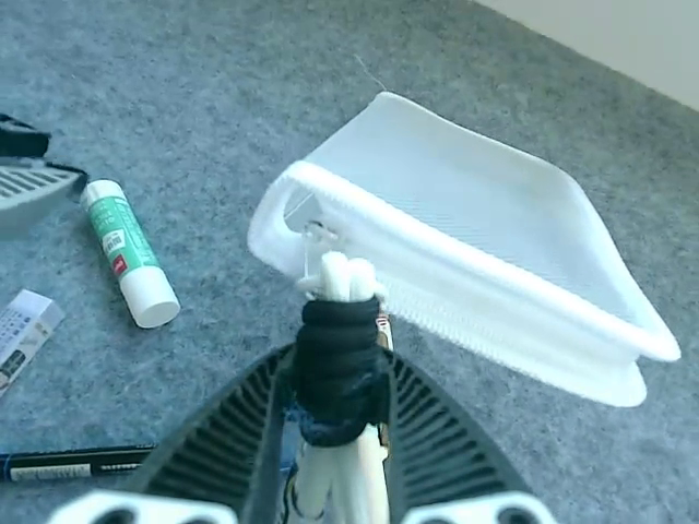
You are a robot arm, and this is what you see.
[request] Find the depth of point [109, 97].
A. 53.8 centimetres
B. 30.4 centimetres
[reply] B
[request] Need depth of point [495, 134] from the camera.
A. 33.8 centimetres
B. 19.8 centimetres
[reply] A
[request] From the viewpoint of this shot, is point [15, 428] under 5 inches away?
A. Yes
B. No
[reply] B
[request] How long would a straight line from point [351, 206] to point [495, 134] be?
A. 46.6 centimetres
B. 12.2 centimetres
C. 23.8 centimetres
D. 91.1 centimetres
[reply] C
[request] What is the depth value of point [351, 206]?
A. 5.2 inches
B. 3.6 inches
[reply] A
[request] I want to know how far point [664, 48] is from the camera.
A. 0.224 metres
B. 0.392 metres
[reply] B
